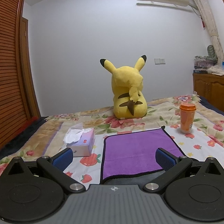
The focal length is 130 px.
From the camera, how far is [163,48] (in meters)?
1.659

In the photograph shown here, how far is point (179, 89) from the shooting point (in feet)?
6.043

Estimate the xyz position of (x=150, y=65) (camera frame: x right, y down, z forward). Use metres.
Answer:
(0.561, -0.695, 1.739)

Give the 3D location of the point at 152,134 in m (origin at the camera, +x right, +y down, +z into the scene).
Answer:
(0.188, 0.102, 0.574)

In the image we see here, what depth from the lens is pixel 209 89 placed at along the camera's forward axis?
1.410 metres

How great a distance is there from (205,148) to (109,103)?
1569mm

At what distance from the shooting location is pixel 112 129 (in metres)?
0.743

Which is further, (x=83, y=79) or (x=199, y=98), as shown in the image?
(x=83, y=79)

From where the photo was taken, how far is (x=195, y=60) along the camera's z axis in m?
1.609

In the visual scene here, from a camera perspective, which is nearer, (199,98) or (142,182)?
(142,182)

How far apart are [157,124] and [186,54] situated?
165.5 cm

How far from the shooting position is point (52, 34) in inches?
60.90

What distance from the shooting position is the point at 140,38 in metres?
1.623

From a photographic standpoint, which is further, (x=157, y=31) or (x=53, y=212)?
(x=157, y=31)

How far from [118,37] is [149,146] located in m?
1.652

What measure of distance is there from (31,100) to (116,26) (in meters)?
1.660

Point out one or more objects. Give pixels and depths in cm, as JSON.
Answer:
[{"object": "orange cup", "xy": [187, 118], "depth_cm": 50.5}, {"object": "tissue box", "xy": [82, 144], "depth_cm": 46.6}, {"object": "yellow plush toy", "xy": [127, 96], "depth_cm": 83.4}, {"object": "purple towel", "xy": [136, 148], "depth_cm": 48.2}, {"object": "wooden cabinet", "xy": [222, 96], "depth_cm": 114.1}]

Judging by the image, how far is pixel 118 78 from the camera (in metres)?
0.791
